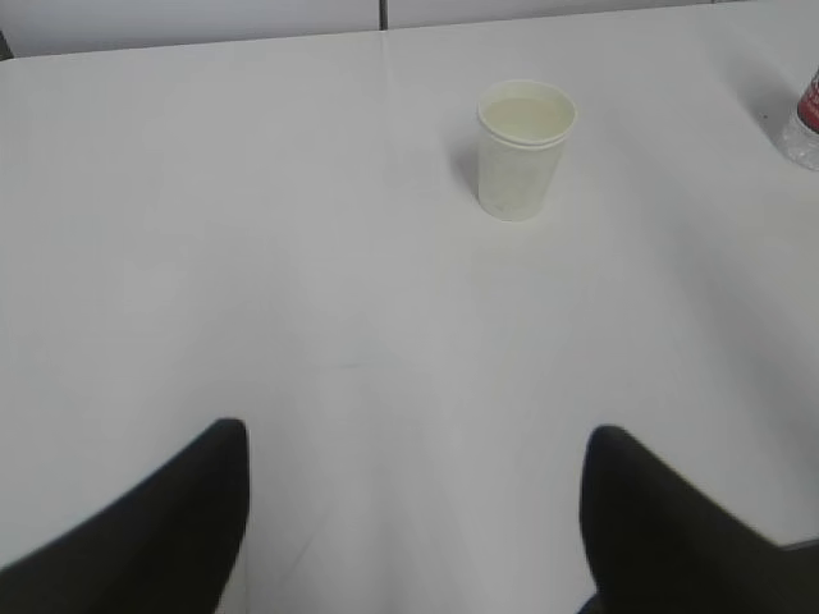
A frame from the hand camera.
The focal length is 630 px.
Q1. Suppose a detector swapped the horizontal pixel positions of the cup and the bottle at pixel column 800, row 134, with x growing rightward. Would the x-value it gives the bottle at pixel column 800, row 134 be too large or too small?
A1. too small

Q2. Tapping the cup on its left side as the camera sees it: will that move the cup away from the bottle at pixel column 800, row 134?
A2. no

